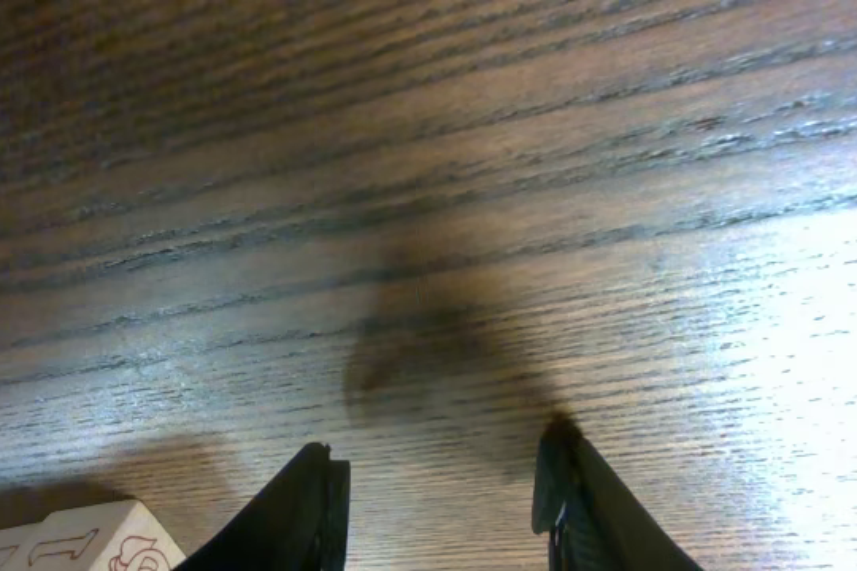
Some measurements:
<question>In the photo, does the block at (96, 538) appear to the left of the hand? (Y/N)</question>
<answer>Y</answer>
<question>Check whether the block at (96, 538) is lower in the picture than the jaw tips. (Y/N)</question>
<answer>Y.</answer>
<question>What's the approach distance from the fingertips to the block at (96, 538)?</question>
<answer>0.9 cm forward.</answer>
